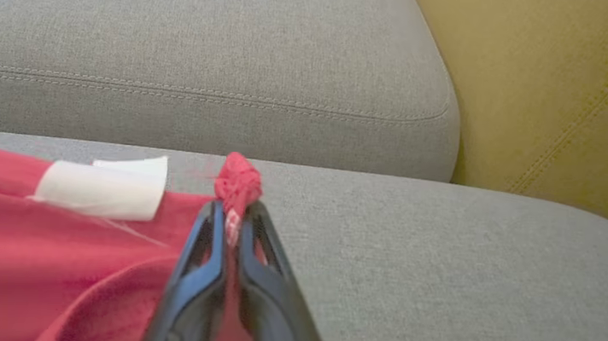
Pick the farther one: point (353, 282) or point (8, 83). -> point (8, 83)
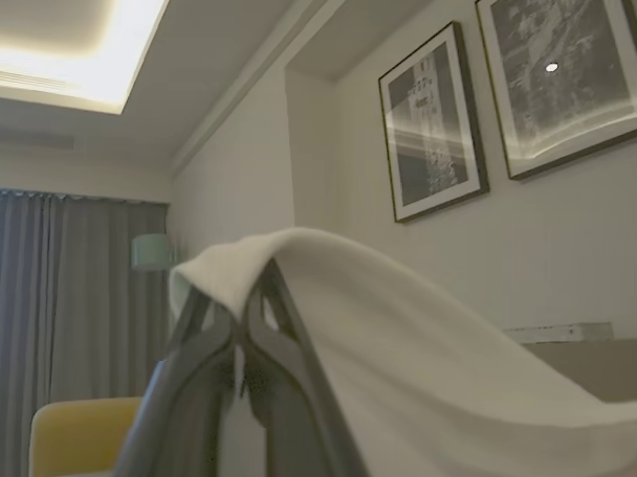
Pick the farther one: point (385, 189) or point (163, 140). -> point (163, 140)
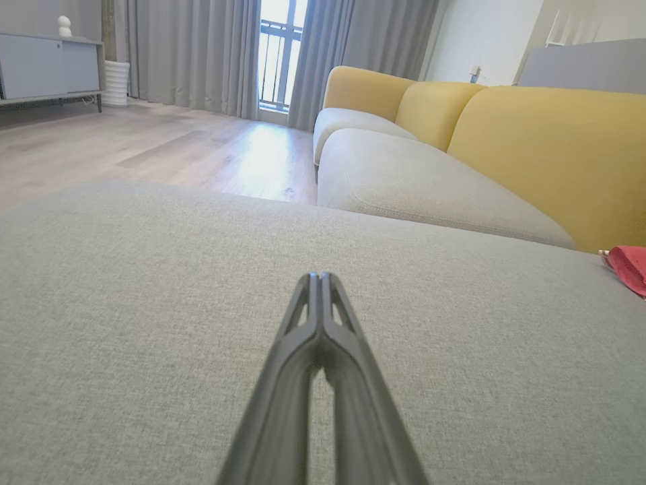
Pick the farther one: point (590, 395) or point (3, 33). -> point (3, 33)
